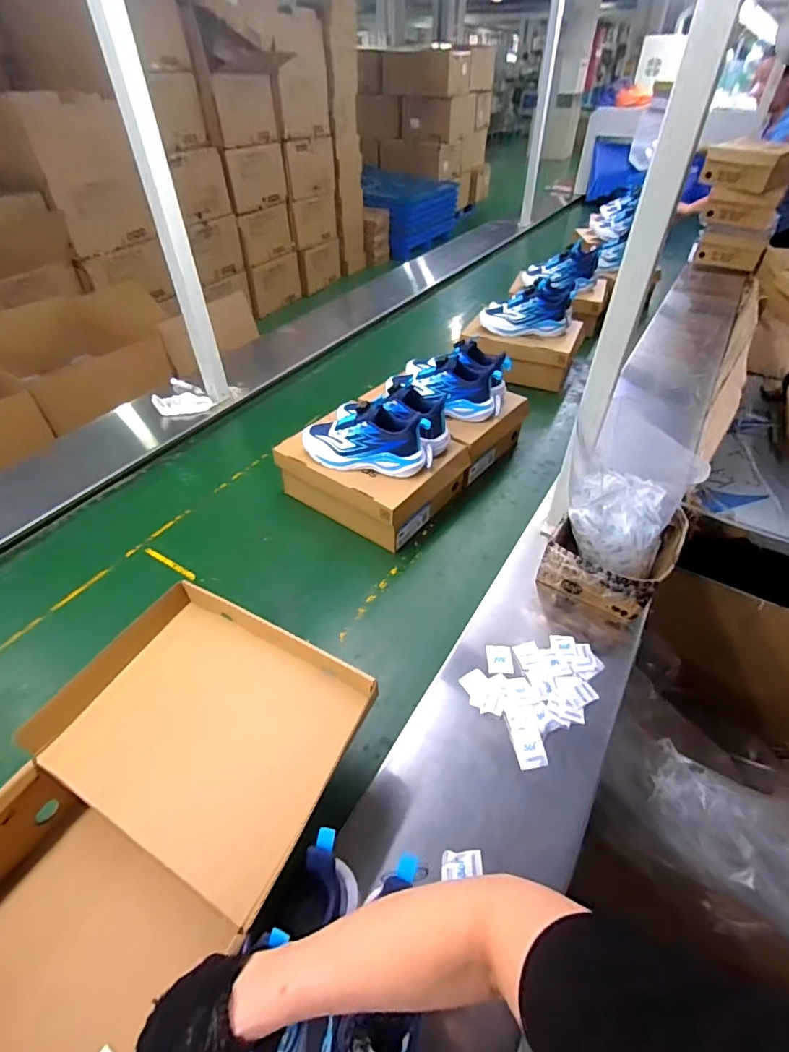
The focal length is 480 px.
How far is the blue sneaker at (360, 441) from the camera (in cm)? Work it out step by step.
Edge pixels: (301, 435), (428, 450)
Real span parallel to the image plane ≈ 23.3 cm
Span in pixels = √((428 - 301)² + (450 - 435)²) = 128 px
Depth = focal length × real span / span in pixels = 480 × 23.3 / 128 = 87.4 cm
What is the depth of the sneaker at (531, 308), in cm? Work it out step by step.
Edge pixels: (479, 314), (571, 314)
Real span parallel to the image plane ≈ 25.3 cm
Span in pixels = 571 - 479 = 92 px
Depth = focal length × real span / span in pixels = 480 × 25.3 / 92 = 132.0 cm
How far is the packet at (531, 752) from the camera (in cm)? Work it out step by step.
Edge pixels: (522, 727), (535, 769)
Real span parallel to the image plane ≈ 5.6 cm
Span in pixels = √((535 - 522)² + (769 - 727)²) = 44 px
Depth = focal length × real span / span in pixels = 480 × 5.6 / 44 = 61.1 cm
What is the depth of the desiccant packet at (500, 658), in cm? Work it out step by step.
Edge pixels: (499, 645), (499, 674)
Real span parallel to the image plane ≈ 4.3 cm
Span in pixels = 674 - 645 = 29 px
Depth = focal length × real span / span in pixels = 480 × 4.3 / 29 = 71.2 cm
